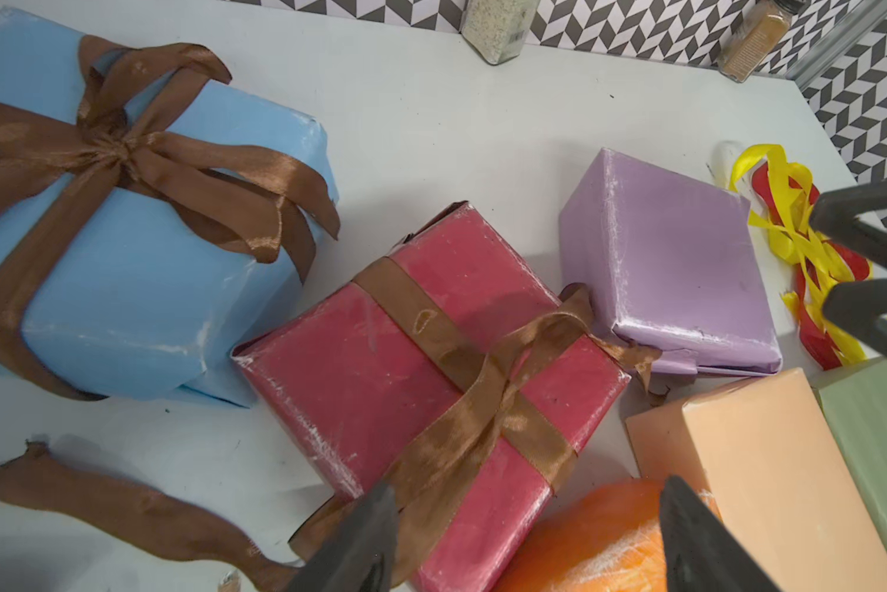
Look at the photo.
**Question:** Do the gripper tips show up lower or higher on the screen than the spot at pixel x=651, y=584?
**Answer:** higher

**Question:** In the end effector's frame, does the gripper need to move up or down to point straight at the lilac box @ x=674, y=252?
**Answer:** down

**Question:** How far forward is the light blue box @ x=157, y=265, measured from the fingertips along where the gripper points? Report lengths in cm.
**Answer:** ~8.0 centimeters

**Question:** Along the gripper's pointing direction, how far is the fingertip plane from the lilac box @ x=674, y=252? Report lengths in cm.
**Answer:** ~18.5 centimeters

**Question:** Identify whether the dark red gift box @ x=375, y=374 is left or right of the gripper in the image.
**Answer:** left

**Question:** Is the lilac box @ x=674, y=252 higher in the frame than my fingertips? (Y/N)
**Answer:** Y

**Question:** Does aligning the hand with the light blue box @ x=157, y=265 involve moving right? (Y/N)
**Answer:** N

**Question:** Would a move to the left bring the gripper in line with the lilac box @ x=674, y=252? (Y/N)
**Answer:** N

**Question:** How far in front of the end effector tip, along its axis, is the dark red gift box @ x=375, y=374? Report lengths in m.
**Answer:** ~0.075 meters

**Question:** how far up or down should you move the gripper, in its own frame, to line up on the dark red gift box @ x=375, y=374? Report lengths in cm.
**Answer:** down by 3.9 centimeters

